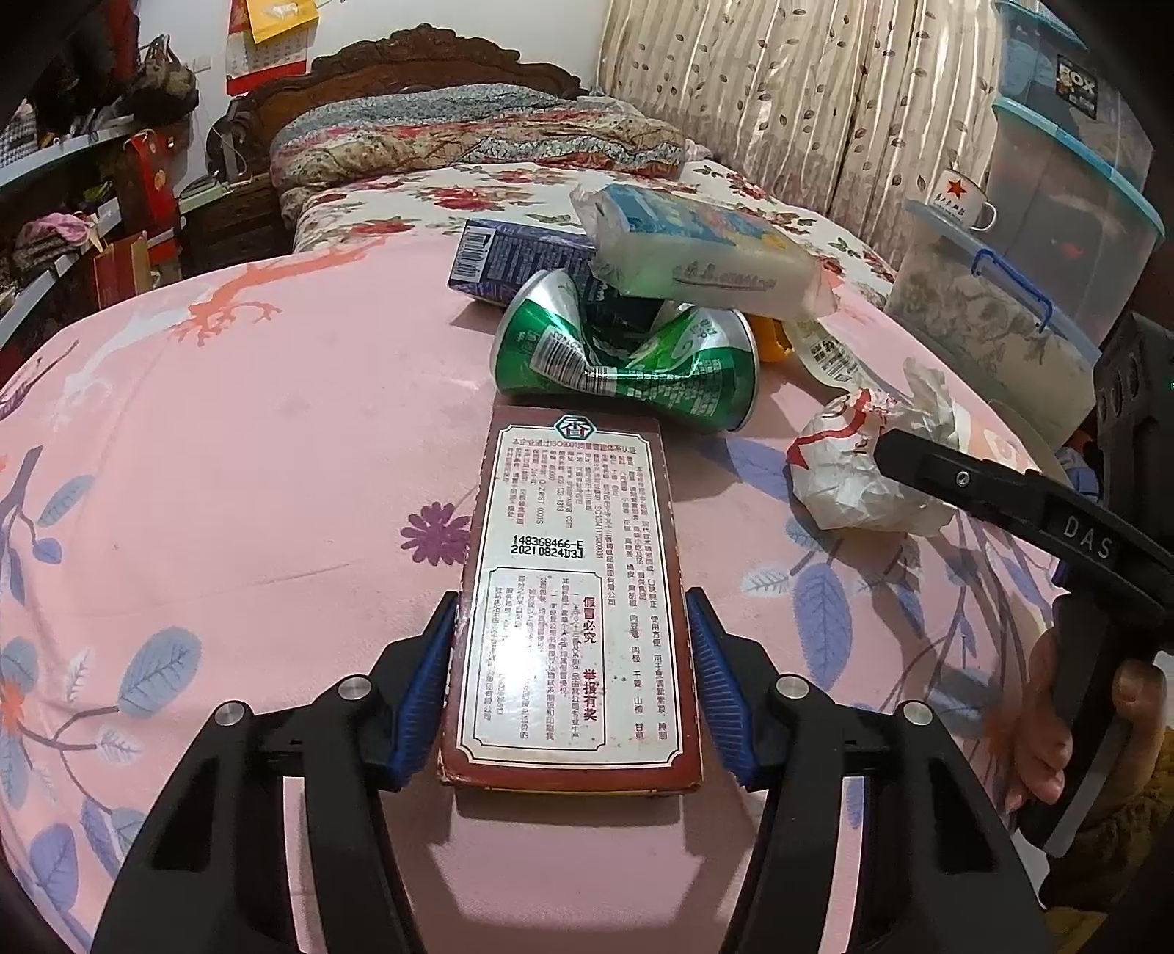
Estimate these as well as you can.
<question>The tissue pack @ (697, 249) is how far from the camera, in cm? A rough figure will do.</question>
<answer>16</answer>
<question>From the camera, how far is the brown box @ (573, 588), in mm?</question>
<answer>114</answer>
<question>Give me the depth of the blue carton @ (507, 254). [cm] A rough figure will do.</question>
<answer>22</answer>
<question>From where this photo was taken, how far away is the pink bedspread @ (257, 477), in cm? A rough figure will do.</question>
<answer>15</answer>
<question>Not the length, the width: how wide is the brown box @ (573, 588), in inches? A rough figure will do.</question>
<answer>2</answer>
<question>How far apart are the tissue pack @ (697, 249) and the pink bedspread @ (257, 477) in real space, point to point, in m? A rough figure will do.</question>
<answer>0.20</answer>
